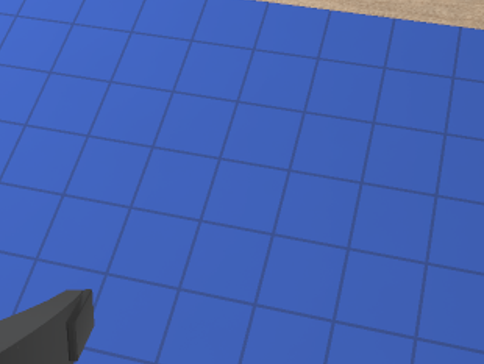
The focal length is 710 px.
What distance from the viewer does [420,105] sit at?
0.488 meters

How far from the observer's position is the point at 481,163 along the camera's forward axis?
1.512ft

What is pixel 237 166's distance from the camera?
18.76 inches

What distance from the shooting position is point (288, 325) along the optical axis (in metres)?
0.418

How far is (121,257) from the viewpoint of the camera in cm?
45.0

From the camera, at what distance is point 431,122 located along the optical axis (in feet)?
1.575

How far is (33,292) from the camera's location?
44.3 cm

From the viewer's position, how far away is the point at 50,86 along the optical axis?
526 millimetres

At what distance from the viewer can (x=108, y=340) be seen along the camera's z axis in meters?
0.423
